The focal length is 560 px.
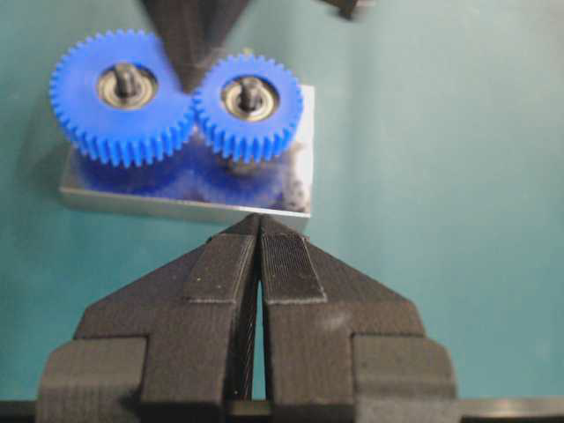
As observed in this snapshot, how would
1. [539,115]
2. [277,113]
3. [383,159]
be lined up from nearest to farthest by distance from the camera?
[277,113] → [383,159] → [539,115]

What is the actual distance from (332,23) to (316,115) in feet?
0.31

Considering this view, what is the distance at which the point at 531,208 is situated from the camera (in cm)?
38.9

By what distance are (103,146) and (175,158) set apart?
2.33 inches

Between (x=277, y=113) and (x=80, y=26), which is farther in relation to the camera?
(x=80, y=26)

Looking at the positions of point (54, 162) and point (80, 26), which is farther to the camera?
point (80, 26)

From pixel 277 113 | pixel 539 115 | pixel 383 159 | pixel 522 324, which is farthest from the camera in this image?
pixel 539 115

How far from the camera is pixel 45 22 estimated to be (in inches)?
16.25

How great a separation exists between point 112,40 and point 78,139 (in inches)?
2.72

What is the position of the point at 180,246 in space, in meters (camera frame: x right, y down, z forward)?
(-0.056, 0.024, 0.346)

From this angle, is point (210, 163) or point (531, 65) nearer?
point (210, 163)

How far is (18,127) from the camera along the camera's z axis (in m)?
0.37

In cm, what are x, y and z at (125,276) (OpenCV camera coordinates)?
(-8.7, 4.1, 33.4)

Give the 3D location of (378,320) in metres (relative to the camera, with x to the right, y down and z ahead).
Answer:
(0.016, 0.017, 0.083)

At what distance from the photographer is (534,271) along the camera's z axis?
366 millimetres

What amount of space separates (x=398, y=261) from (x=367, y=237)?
0.03 metres

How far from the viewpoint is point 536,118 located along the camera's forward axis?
0.43 meters

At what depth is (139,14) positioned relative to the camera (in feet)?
1.40

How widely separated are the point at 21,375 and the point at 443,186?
289 millimetres

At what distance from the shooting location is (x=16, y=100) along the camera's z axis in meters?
0.38

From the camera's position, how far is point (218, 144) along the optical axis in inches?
12.33

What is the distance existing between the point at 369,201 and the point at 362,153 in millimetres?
38

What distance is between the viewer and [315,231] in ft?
1.19
